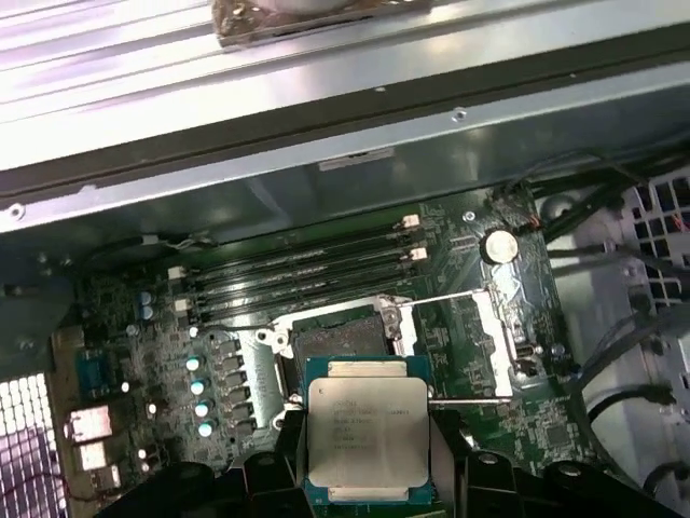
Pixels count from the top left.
Give me the range from the camera to the spot at (76, 261).
1: 22.9 cm
2: 12.3 cm
-> 1: 22.9 cm
Does the camera see the cpu cover located at (458, 345) at a greater distance than the spot at (535, 147)?
1: No
2: Yes
-> 2: Yes
Estimate depth: the spot at (220, 135).
1: 25.4 cm
2: 12.8 cm
3: 6.5 cm
-> 2: 12.8 cm
How far do you reckon the cpu cover located at (458, 345) is from the spot at (220, 135)?
1: 11.2 cm
2: 20.1 cm
-> 2: 20.1 cm
Depth difference? the spot at (536, 277) vs. the spot at (29, 330).
1: 6.4 cm
2: 18.7 cm
3: 10.9 cm
4: 3.8 cm
-> 1: 6.4 cm
Next, the distance between the spot at (76, 261) and the spot at (638, 154).
1: 34.4 cm
2: 158.9 cm
3: 73.9 cm
4: 341.7 cm
-> 1: 34.4 cm
The spot at (613, 192) is how far from the camera?
1: 27.9 cm
2: 15.4 cm
-> 1: 27.9 cm
Say the depth of the spot at (638, 154).
1: 16.0 cm
2: 27.1 cm
3: 46.1 cm
4: 78.3 cm
-> 2: 27.1 cm
